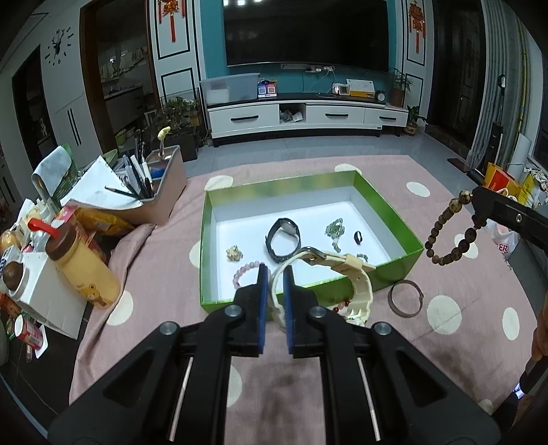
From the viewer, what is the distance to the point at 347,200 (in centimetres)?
41.0

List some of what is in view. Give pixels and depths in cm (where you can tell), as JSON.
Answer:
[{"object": "green box", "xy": [387, 209], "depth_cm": 29.1}, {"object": "white carton", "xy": [38, 291]}, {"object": "brown cap", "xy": [61, 242]}, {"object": "greenish pendant", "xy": [335, 230], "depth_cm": 34.4}, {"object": "brown wooden bead bracelet", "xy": [449, 236]}, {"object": "small gold ornament", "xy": [234, 254], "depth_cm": 30.8}]

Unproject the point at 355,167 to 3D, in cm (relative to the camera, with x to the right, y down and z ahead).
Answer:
(21.6, -13.0, 51.9)

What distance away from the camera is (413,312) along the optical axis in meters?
0.225

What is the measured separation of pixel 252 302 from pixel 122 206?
1.131 ft

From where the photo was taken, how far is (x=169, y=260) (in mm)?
317

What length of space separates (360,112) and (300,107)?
58.7 centimetres

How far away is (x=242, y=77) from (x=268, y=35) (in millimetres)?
546

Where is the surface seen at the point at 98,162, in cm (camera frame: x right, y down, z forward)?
(-39.6, -12.4, 33.9)

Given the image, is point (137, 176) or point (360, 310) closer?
point (360, 310)

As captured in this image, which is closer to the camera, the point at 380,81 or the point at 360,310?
the point at 360,310

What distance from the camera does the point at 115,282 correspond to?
0.857 feet

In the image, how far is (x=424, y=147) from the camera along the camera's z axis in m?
1.805

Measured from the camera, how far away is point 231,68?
157.6 centimetres

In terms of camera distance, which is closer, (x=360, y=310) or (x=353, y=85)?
(x=360, y=310)

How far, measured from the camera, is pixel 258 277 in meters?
0.107

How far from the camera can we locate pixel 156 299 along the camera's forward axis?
0.260m

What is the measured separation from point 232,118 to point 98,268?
1.653 metres
